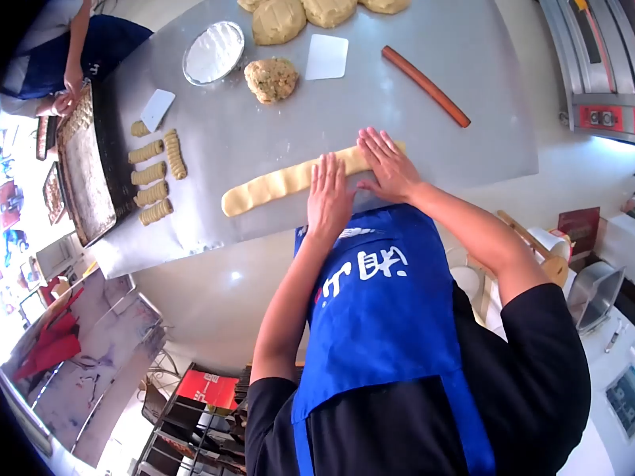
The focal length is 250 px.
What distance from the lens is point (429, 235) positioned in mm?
475

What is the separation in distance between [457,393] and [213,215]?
69.3cm

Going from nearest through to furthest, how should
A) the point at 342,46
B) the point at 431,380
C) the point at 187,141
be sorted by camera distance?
the point at 431,380
the point at 342,46
the point at 187,141

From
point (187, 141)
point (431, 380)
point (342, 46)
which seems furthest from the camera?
point (187, 141)

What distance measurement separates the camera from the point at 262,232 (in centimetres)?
67.9

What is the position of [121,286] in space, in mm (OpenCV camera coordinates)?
(-1856, 454, 1711)

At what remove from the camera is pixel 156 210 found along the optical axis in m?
0.667

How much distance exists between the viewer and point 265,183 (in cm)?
59.6

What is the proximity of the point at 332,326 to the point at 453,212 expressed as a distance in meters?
0.300

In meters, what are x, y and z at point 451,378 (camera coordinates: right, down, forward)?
(0.120, 0.133, 0.176)

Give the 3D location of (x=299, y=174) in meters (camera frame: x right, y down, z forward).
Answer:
(-0.045, -0.153, 0.577)

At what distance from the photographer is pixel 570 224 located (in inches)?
41.84

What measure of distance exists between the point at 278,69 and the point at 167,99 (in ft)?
1.264

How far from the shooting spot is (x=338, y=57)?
46.7cm

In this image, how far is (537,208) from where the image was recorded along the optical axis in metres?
1.172

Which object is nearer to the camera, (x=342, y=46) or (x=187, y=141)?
(x=342, y=46)

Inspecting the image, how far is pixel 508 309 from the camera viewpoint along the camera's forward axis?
22.7cm

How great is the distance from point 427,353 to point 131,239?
0.980 meters

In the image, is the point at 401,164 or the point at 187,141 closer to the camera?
the point at 401,164

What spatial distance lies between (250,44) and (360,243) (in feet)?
1.910

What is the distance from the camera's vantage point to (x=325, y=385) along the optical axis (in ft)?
0.750

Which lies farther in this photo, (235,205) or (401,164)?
(235,205)

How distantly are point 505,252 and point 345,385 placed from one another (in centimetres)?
31.4
